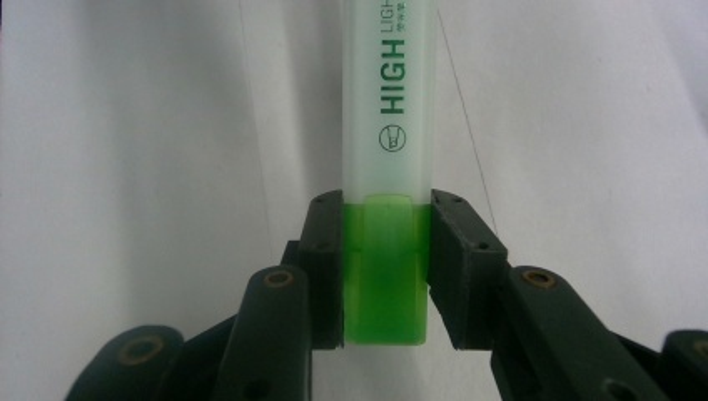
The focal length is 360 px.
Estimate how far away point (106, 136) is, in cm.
15.3
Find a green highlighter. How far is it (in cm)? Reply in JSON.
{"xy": [389, 25], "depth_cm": 7.8}
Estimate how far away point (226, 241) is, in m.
0.146
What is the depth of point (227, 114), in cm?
15.7
